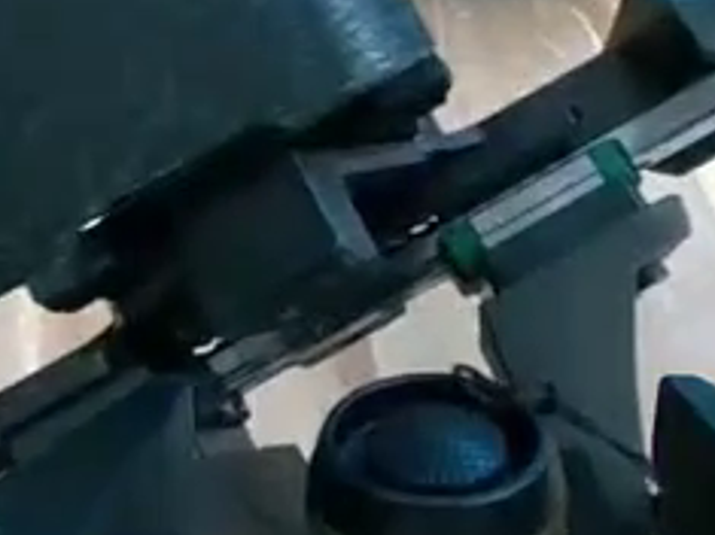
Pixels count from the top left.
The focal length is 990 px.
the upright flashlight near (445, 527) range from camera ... 11.5 cm.
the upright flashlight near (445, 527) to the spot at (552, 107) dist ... 6.9 cm.
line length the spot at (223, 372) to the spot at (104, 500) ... 7.1 cm.
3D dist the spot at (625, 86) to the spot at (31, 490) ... 10.9 cm.
